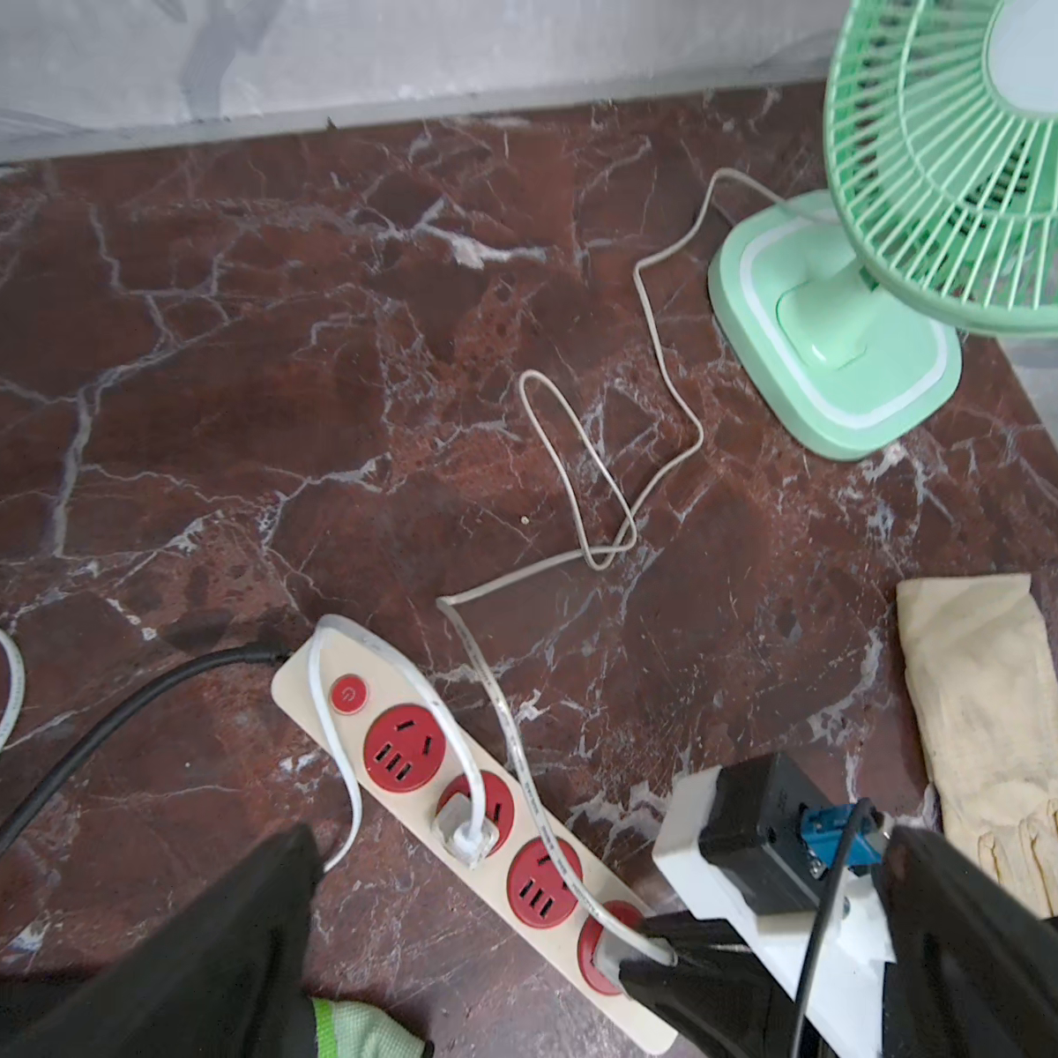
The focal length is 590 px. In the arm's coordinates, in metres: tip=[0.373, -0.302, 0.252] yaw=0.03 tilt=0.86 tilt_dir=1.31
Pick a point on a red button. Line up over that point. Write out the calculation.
Red button: at (352, 689)
Spot straight below the gripper: (464, 791)
Offset right in the picture ≈ -0.055 m
Offset up in the picture ≈ 0.043 m
Picture right, in the arm's axes = (cos(yaw), sin(yaw)) = (cos(0.03), sin(0.03)) = (1.000, 0.030)
Picture up, in the arm's axes = (-sin(yaw), cos(yaw)) = (-0.030, 1.000)
Move = offset right * picture right + offset up * picture up = -0.055 * (1.000, 0.030) + 0.043 * (-0.030, 1.000) = (-0.056, 0.041) m
Goal = tip + move = (0.373, -0.302) + (-0.056, 0.041) = (0.317, -0.261) m
Distance to move = sqrt((-0.056)^2 + 0.041^2) = 0.069 m
Already lined up (within 0.02 m)? 0.069 >= 0.02, so no
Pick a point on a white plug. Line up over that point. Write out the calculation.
White plug: at (470, 846)
Spot straight below the gripper: (464, 791)
Offset right in the picture ≈ 0.003 m
Offset up in the picture ≈ -0.021 m
Picture right, in the arm's axes = (cos(yaw), sin(yaw)) = (cos(0.03), sin(0.03)) = (1.000, 0.030)
Picture up, in the arm's axes = (-sin(yaw), cos(yaw)) = (-0.030, 1.000)
Move = offset right * picture right + offset up * picture up = 0.003 * (1.000, 0.030) + (-0.021) * (-0.030, 1.000) = (0.004, -0.021) m
Goal = tip + move = (0.373, -0.302) + (0.004, -0.021) = (0.377, -0.323) m
Distance to move = sqrt(0.004^2 + (-0.021)^2) = 0.021 m
Already lined up (within 0.02 m)? 0.021 >= 0.02, so no
